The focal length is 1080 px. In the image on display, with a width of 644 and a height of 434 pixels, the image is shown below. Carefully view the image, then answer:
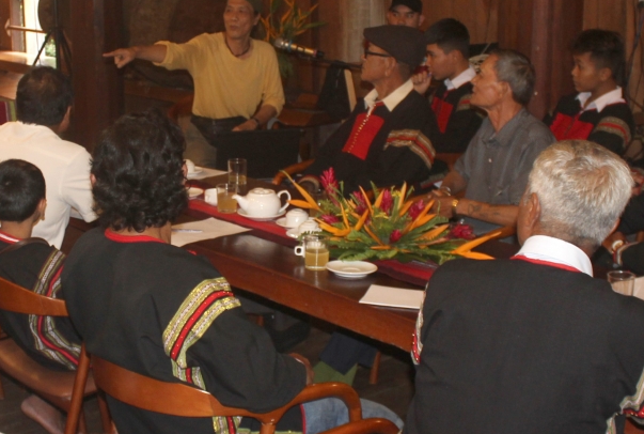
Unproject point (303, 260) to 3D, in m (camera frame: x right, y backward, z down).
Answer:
(-0.06, -3.44, 0.14)

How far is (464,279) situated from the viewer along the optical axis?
2108 mm

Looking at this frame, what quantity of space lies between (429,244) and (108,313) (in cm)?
120

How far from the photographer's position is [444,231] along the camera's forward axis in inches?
135

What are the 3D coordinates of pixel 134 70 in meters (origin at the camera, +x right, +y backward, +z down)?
(-1.74, -9.91, -1.36)

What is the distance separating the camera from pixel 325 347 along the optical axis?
4.34m

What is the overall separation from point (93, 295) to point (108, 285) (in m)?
0.06

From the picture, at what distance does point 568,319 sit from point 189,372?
94cm

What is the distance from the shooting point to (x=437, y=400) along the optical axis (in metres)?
2.10

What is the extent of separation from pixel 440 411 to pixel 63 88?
2506 mm

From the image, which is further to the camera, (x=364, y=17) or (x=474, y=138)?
(x=364, y=17)

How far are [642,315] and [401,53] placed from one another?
2798mm

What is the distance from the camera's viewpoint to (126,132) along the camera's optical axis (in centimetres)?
272

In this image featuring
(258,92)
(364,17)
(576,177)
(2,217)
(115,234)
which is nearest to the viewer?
(576,177)

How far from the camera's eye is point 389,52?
465 centimetres

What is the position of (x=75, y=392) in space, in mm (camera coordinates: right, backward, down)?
(-704, -3035, 501)

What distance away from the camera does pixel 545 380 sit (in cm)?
200

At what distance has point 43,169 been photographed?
3891mm

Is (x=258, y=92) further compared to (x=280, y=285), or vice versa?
(x=258, y=92)

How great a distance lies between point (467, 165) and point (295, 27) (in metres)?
4.48

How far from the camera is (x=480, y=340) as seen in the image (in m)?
2.05

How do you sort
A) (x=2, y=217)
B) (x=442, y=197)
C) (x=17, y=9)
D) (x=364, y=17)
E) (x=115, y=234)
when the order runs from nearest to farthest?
(x=115, y=234), (x=2, y=217), (x=442, y=197), (x=364, y=17), (x=17, y=9)

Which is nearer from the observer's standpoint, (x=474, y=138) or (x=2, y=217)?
(x=2, y=217)
